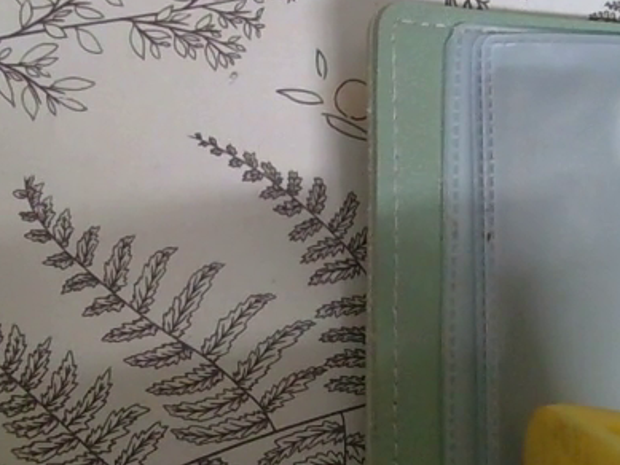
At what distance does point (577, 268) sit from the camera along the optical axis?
0.353 feet

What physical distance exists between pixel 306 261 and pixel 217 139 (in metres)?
0.025

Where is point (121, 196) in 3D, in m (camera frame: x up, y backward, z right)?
(0.006, -0.098, -0.030)

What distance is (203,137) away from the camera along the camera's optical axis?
0.332 ft

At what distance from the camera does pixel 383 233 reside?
0.100 m

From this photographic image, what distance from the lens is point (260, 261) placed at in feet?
0.337

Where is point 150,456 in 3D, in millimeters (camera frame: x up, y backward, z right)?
(-36, -98, -25)

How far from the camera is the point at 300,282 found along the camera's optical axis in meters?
0.104

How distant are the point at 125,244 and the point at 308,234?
30mm

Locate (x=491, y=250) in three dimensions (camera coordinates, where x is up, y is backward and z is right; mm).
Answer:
(-3, -104, 29)

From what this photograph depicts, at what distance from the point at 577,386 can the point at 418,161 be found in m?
0.046

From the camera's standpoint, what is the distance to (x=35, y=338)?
0.095 m

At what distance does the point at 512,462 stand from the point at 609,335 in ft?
0.088

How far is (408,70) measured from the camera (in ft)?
0.334

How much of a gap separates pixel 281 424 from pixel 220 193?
39mm

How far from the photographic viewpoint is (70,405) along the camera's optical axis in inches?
3.76

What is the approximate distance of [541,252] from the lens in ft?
0.348
